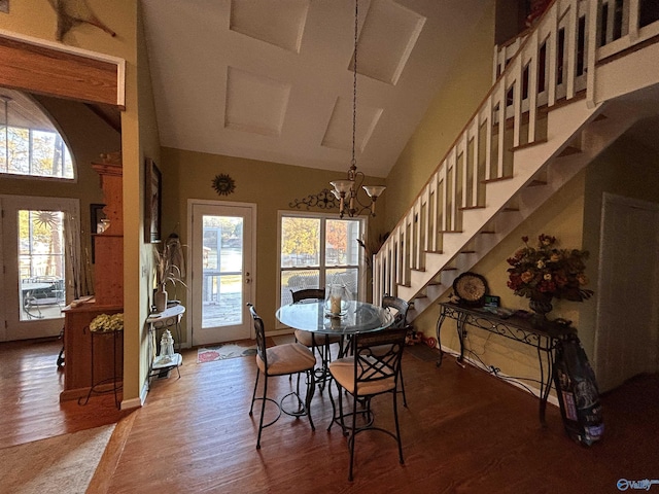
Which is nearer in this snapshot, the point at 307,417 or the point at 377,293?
the point at 307,417

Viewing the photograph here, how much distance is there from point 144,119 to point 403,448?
357 cm

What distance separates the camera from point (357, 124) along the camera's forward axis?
166 inches

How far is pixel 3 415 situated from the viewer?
2348 mm

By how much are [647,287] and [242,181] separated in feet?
16.6

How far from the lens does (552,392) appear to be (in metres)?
2.67

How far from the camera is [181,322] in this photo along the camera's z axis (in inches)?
153

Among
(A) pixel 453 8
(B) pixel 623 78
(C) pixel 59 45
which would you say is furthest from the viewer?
(A) pixel 453 8

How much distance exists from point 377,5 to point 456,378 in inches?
163

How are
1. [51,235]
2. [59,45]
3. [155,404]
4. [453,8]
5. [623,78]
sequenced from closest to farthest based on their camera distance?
[623,78] → [59,45] → [155,404] → [453,8] → [51,235]

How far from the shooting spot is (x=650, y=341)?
3236 mm

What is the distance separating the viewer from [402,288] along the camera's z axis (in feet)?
11.7

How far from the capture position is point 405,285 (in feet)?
11.6

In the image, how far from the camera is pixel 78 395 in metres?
2.62

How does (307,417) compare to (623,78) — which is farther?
(307,417)

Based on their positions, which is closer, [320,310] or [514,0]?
[320,310]

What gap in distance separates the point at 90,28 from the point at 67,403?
316cm

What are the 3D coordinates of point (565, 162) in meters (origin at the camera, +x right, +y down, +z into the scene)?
(2.03, -0.73, 2.44)

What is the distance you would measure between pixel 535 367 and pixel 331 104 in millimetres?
3812

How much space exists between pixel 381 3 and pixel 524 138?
82.0 inches

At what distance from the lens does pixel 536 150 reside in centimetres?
208

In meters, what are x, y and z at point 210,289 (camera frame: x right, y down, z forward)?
(-1.69, 0.61, 4.05)

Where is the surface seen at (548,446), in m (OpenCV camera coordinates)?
(1.62, 1.47, 2.11)
